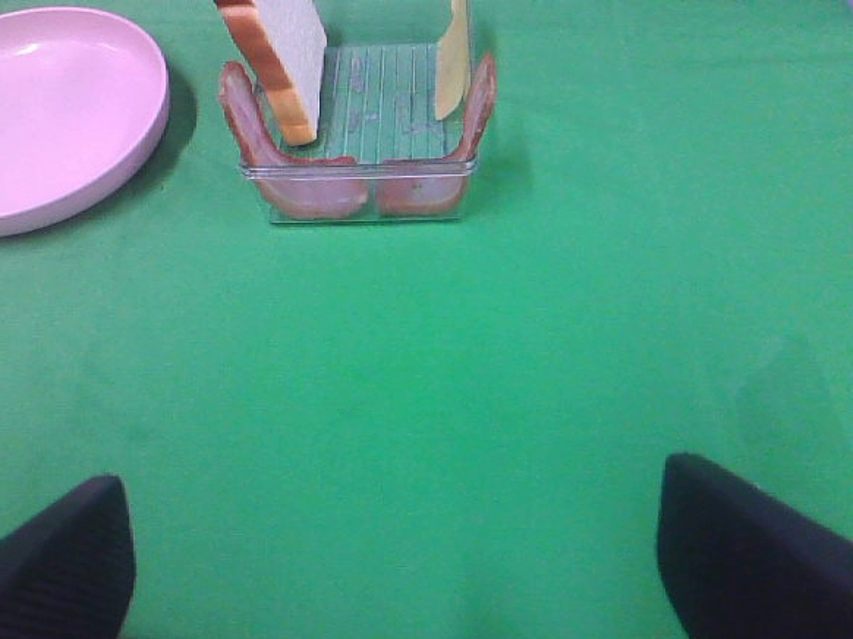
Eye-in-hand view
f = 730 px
The bread near (x=277, y=35) lies roughly 37 cm from the fingertips.
The lateral correction needed for the bacon strip near (x=317, y=198) is to the left.
Ignoring sideways offset, the bacon strip near (x=317, y=198) is ahead of the fingertips along the gripper's pointing direction by 32 cm.
